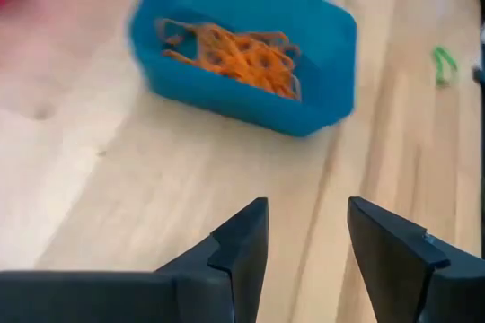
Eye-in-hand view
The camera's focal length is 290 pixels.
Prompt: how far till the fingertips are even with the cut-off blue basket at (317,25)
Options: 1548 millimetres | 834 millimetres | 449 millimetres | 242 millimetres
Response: 242 millimetres

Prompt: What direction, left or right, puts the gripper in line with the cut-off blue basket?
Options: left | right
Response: right

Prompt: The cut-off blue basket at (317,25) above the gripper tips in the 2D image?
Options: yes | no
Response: yes

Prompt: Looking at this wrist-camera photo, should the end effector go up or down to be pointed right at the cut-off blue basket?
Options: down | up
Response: up

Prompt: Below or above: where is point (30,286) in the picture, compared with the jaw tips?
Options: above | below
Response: below

